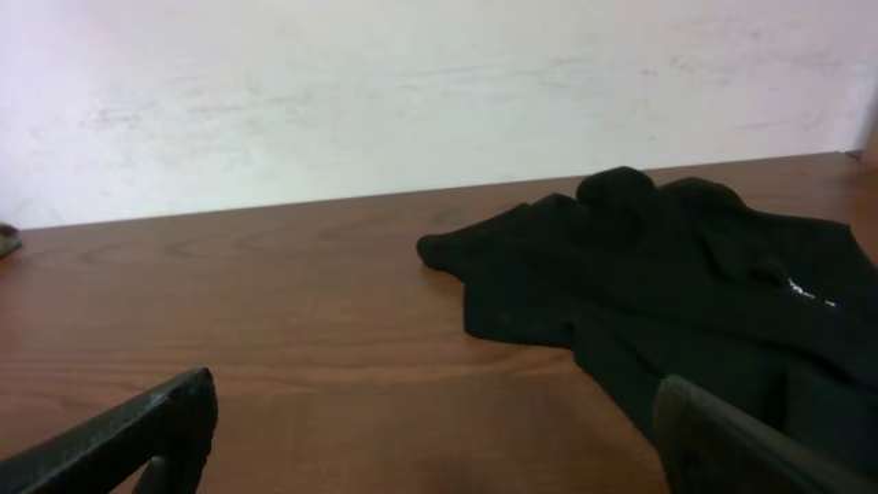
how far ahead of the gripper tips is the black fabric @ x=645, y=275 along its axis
About 25.4 cm along the axis.

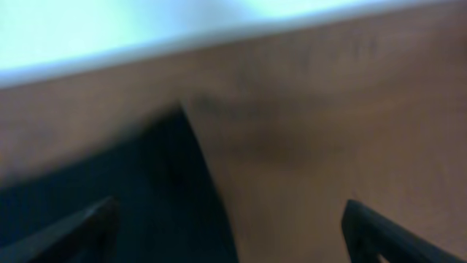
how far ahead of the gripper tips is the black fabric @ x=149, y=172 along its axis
About 9.4 cm along the axis.

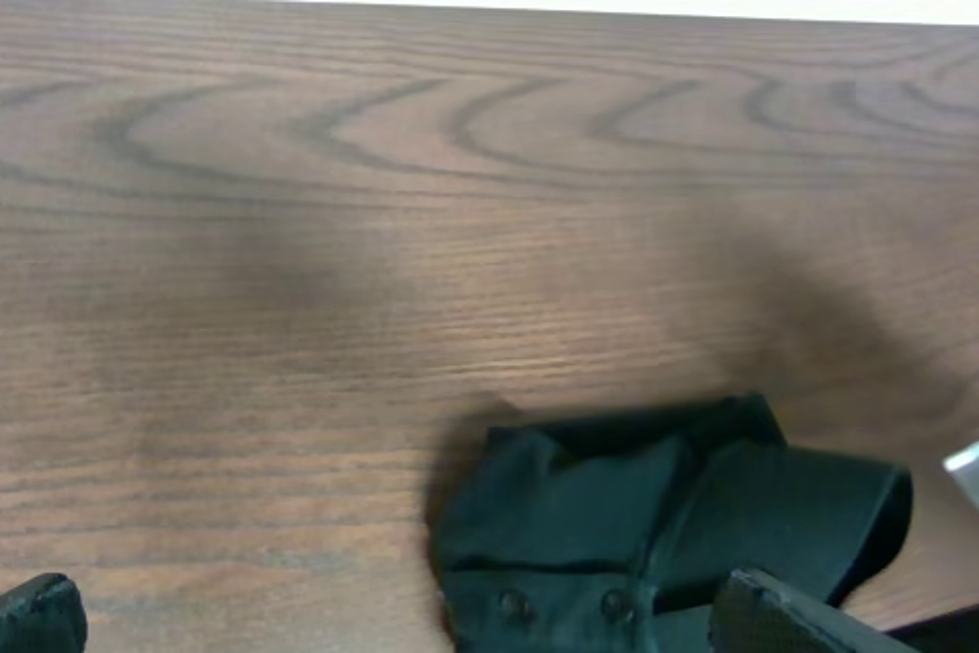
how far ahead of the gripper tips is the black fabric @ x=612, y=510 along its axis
About 18.6 cm along the axis.

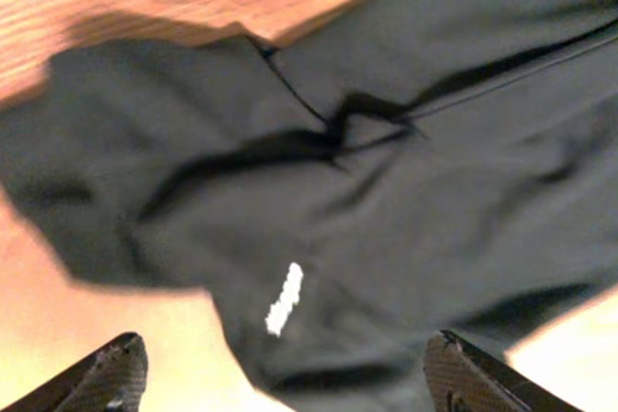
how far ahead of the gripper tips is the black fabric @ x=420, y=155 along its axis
About 18.2 cm along the axis.

